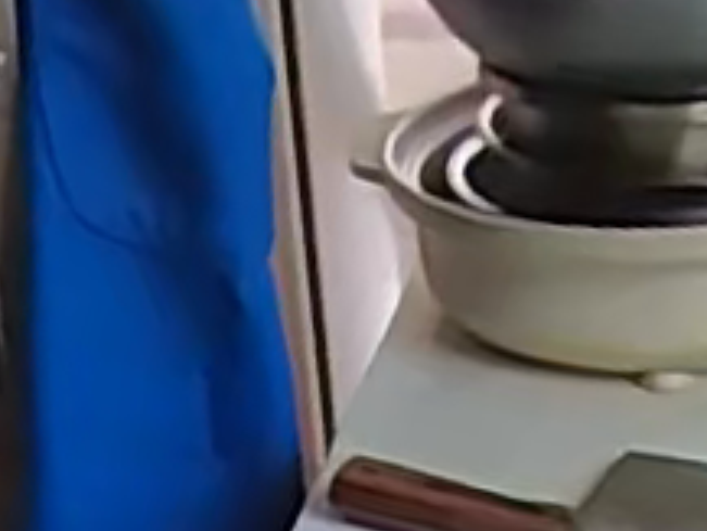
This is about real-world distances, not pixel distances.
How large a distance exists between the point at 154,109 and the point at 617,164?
247mm

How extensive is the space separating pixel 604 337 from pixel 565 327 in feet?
0.072

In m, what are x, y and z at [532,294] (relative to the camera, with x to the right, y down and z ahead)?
(0.095, 0.016, 0.979)

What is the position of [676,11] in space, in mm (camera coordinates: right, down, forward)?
(151, -119, 878)

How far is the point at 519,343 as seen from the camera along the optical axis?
101.2 cm

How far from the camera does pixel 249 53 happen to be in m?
0.888

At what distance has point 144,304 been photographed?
0.950 m

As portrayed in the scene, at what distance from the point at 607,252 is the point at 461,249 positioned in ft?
0.294

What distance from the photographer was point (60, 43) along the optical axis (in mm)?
901

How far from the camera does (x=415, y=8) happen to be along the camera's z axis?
202.4cm

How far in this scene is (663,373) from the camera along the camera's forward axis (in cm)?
97.1

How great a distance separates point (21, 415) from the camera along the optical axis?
951 mm

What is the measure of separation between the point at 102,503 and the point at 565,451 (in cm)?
26.6

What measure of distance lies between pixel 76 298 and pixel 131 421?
7.2 cm

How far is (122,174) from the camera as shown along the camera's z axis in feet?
3.041

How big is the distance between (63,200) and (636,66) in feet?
0.970

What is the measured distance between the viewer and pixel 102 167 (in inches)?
36.53

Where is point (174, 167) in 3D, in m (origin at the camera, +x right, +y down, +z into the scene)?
(-0.090, -0.049, 0.918)
